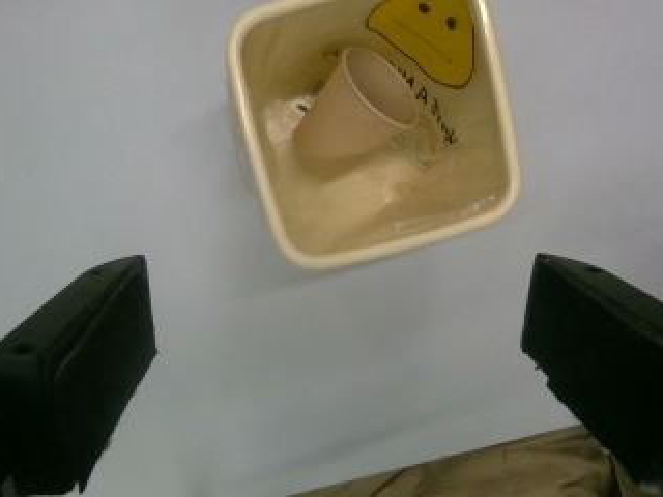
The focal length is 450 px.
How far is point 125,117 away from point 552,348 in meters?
0.379

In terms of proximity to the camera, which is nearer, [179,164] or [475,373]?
[179,164]

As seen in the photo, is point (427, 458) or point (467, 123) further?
point (427, 458)

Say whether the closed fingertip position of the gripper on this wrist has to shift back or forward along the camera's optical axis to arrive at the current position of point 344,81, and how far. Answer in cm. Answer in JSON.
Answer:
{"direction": "forward", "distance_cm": 18.7}

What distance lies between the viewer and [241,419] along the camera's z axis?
0.423 m

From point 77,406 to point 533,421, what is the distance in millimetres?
500

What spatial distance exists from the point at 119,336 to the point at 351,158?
335 millimetres

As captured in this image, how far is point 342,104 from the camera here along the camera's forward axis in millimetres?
312

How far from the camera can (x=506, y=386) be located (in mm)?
464

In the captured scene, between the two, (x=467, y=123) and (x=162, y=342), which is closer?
(x=467, y=123)

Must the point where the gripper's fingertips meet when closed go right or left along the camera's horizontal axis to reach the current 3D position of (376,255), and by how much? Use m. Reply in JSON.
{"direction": "right", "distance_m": 0.026}

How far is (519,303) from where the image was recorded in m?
0.454

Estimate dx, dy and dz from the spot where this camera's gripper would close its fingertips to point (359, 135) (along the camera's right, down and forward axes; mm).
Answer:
(19, -89, 213)

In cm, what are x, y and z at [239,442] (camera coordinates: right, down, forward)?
(-8.9, 18.6, 42.5)

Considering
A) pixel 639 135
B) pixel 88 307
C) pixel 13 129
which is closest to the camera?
pixel 88 307

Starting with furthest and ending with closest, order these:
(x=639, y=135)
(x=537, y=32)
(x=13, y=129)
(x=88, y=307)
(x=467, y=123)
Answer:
(x=639, y=135)
(x=537, y=32)
(x=13, y=129)
(x=467, y=123)
(x=88, y=307)

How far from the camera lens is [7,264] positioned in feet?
1.214

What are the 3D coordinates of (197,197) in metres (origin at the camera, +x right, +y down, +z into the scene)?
(-0.119, -0.045, 0.390)

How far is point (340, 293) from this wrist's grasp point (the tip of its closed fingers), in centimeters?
31.1

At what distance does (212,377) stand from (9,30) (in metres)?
0.344

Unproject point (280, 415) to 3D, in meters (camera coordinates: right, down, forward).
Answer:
(-0.049, 0.160, 0.429)

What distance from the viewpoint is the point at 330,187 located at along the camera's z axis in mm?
397

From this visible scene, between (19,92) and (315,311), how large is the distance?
0.318 m

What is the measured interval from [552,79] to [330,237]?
0.254 meters

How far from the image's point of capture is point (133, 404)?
15.88 inches

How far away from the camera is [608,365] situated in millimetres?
80

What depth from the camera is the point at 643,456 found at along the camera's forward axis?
7.4cm
